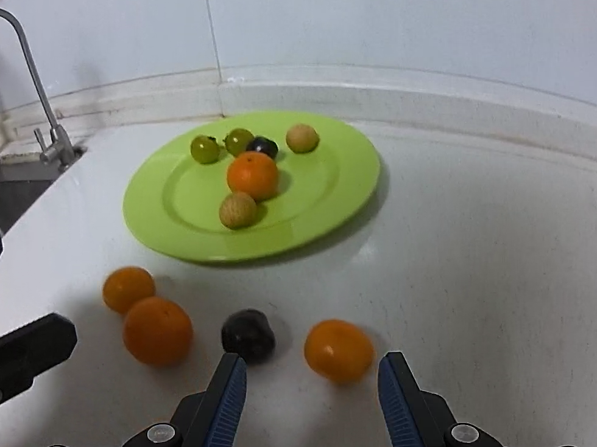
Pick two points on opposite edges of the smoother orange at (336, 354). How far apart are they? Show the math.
Actual size: about 2.9 cm
Edges: (326, 376), (352, 324)
Size in pixels = sqrt((352 - 326)^2 + (376 - 324)^2) = 58 px
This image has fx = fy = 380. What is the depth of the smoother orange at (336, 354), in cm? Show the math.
Depth = focal length * actual size / size in pixels = 380 * 2.9 / 58 = 19.0 cm
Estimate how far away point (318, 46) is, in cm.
35.0
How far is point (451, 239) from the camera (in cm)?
25.5
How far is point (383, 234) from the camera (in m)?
0.263
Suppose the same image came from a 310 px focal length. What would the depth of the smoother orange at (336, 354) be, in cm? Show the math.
Depth = focal length * actual size / size in pixels = 310 * 2.9 / 58 = 15.5 cm
